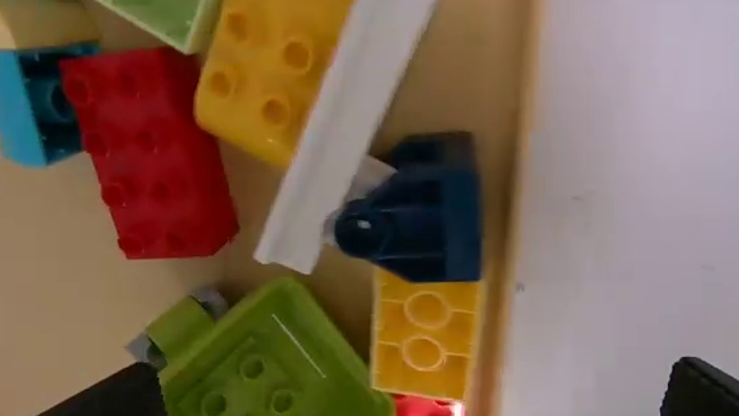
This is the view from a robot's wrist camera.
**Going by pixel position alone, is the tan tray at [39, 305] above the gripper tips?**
Yep.

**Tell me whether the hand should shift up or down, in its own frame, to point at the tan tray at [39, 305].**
down

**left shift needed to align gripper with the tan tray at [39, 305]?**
Yep.

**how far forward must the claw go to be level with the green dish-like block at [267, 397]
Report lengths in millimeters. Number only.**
53

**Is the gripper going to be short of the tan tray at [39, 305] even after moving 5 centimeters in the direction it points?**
Yep.

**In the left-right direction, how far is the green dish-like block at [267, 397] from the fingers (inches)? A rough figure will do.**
2 to the left

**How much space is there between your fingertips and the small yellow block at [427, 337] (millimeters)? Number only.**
65

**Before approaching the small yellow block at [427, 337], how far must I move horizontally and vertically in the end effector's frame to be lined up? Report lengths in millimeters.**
4 to the right; 35 down

